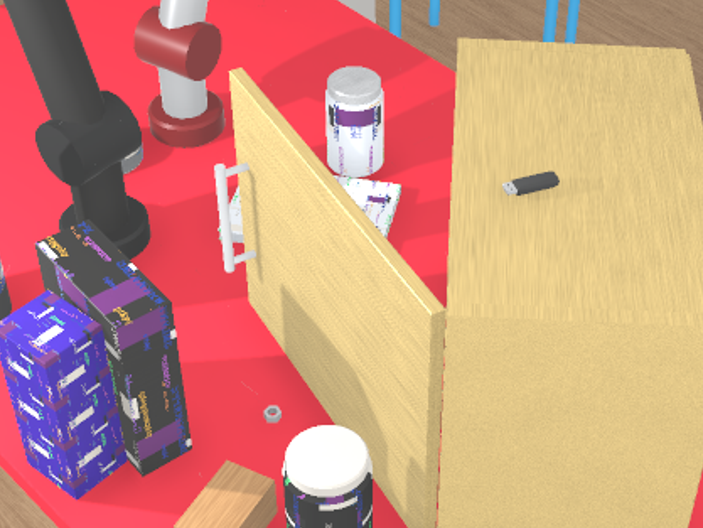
In this picture, how far from the camera is the box at (61, 392)?
Options: 128 centimetres | 69 centimetres | 37 centimetres | 238 centimetres
Answer:
128 centimetres
In this picture, how far from the camera is the spot at pixel (17, 238)?
Options: 167 centimetres | 297 centimetres
Answer:
167 centimetres
In this picture, how far from the camera is the spot at pixel (284, 49)?
Options: 98 centimetres | 197 centimetres
Answer:
197 centimetres
